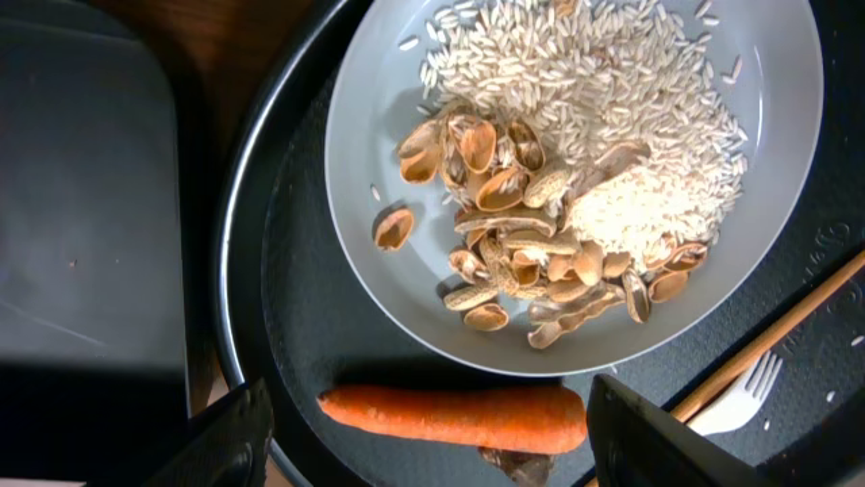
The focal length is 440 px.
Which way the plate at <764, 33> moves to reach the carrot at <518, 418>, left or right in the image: left.
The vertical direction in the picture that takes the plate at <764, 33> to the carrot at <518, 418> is down.
